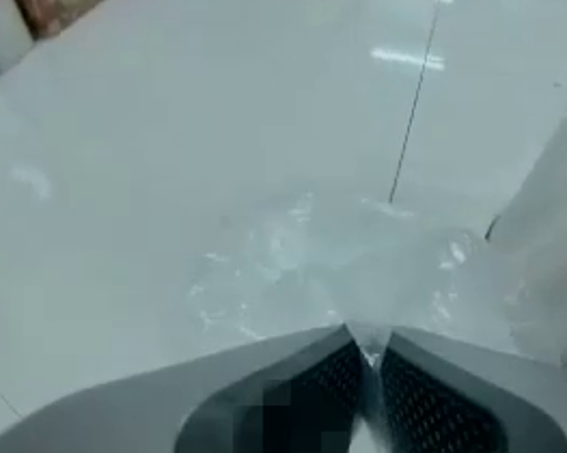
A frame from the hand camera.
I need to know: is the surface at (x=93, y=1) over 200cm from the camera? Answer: no
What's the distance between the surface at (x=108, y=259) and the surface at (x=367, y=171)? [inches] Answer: 15.5in or so.
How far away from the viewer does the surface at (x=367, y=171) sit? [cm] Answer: It's about 45.1cm away.
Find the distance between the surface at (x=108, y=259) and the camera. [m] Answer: The depth is 0.465m.
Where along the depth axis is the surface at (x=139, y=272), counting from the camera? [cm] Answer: It's about 44.6cm away.
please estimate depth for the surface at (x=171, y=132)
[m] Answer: I'd say 0.568m.
